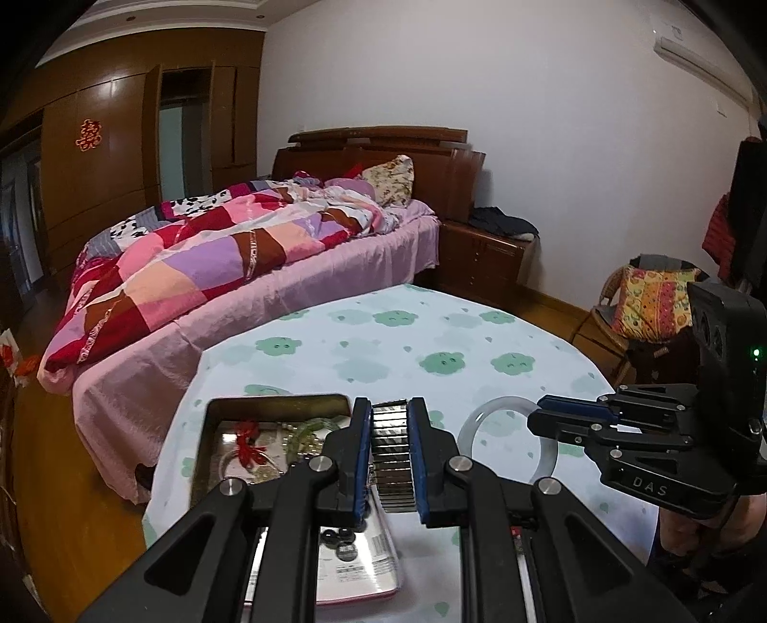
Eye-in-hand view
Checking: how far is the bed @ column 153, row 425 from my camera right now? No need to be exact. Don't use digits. Sixty-two centimetres
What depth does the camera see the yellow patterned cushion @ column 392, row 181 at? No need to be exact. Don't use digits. One hundred sixty-nine centimetres
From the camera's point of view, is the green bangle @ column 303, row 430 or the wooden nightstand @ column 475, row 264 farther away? The wooden nightstand
